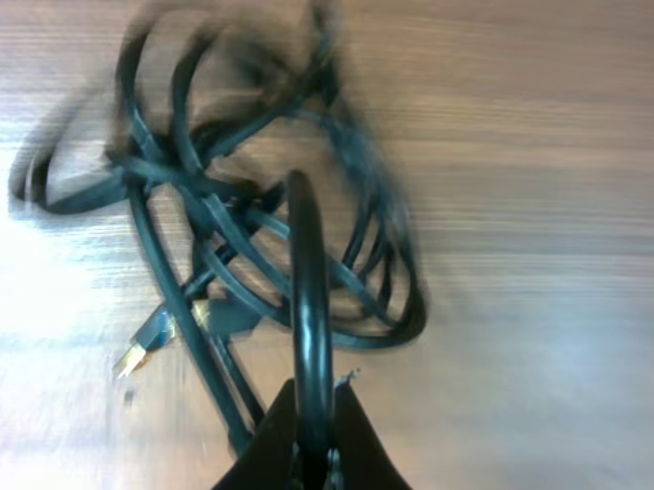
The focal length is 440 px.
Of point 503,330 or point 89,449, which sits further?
point 503,330

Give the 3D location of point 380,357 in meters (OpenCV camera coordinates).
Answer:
(0.031, 0.065, 0.255)

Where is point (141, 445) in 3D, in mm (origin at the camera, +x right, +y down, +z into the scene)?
(-100, 108, 235)

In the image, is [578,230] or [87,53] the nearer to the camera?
[87,53]

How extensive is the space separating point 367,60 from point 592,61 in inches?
5.73

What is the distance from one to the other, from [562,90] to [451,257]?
5.01 inches

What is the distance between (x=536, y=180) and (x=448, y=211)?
0.06 meters

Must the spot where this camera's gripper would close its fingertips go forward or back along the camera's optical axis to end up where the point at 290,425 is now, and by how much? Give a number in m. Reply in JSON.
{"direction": "back", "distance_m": 0.024}

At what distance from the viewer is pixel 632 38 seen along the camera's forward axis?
0.28 metres

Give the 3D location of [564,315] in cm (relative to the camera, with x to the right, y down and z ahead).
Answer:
(14.6, 4.3, 27.2)

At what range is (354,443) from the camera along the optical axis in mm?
65

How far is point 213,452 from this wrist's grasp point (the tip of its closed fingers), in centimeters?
17.7

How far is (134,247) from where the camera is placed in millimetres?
237

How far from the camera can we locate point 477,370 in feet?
0.86

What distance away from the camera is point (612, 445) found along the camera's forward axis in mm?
275

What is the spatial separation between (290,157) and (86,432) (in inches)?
7.29

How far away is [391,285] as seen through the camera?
10.12 inches

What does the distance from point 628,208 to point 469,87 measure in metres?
0.13

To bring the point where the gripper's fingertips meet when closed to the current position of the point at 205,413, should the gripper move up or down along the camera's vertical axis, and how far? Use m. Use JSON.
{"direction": "down", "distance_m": 0.058}

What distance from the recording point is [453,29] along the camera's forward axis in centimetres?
26.6

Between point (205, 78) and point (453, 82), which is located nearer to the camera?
point (205, 78)

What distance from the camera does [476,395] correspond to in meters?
0.26

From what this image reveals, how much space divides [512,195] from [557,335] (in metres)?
0.09

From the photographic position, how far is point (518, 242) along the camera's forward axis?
0.27 meters

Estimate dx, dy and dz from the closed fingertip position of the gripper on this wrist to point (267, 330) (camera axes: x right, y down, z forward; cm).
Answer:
(-3.1, 1.3, 15.1)
